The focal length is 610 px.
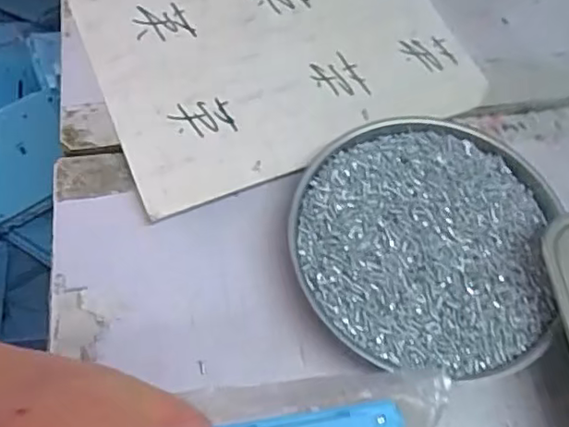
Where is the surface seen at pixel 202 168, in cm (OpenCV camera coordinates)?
(-4.4, -2.4, 32.8)

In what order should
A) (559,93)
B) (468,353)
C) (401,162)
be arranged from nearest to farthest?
(468,353), (401,162), (559,93)

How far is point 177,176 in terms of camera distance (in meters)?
0.325

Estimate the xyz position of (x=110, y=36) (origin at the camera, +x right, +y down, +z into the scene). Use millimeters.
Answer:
(-105, -107, 367)

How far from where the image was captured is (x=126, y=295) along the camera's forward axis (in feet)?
1.003

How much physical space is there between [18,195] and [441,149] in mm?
542

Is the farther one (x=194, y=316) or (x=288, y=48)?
(x=288, y=48)

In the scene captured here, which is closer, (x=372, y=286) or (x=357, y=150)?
(x=372, y=286)

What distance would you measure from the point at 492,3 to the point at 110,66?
0.244m

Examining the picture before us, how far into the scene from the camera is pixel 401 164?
0.324 meters

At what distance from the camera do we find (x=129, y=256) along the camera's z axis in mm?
313

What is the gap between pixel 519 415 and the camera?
0.289 meters

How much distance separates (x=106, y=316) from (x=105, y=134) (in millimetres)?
100

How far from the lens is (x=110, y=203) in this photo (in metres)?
0.328

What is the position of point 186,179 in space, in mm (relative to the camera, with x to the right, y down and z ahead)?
(-52, -18, 325)

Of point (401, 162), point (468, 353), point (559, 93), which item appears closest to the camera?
point (468, 353)

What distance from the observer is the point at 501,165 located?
326mm

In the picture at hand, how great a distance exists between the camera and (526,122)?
359 millimetres

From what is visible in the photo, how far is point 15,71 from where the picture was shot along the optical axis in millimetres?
840

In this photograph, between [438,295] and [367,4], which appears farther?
[367,4]

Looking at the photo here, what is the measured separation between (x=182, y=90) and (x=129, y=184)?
2.46 inches

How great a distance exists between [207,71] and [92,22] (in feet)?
0.265
